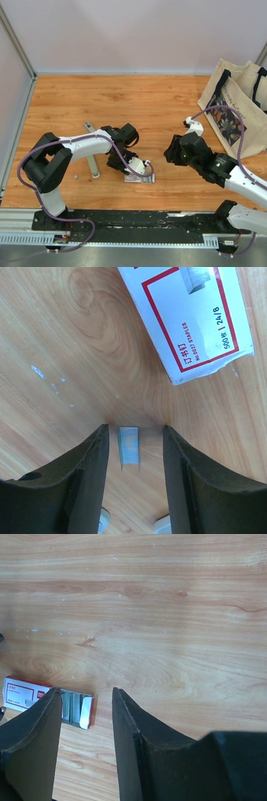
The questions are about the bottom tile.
In this image, the depth of pixel (177, 672) is roughly 266 millimeters.
In this image, the depth of pixel (148, 635) is roughly 270 millimeters.
In this image, the depth of pixel (60, 551) is roughly 286 millimeters.
In this image, the depth of pixel (196, 648) is roughly 260 millimeters.
In this image, the depth of pixel (166, 594) is roughly 263 millimeters.
In this image, the depth of pixel (111, 733) is roughly 286 millimeters.
Pixel (75, 667) appears at a camera distance of 291 millimeters.
